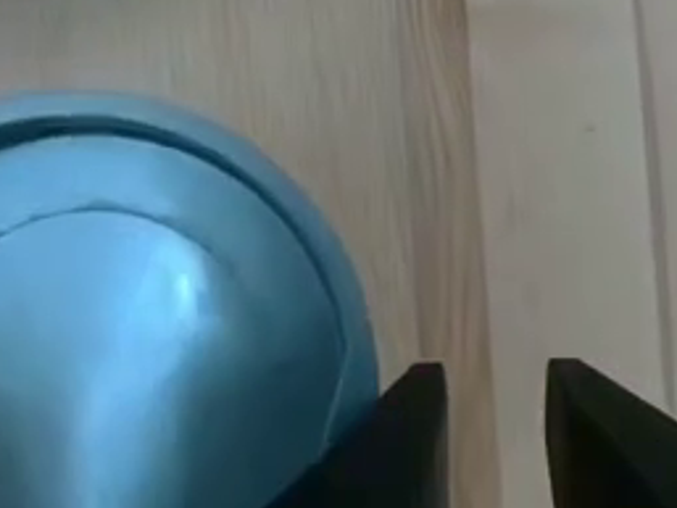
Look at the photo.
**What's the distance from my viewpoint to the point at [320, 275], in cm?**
9.8

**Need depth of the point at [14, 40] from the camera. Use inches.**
6.0

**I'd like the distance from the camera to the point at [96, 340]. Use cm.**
9.7

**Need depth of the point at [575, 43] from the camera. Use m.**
0.206

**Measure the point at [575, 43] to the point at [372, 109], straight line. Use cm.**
7.7

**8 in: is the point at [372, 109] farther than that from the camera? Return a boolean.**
false

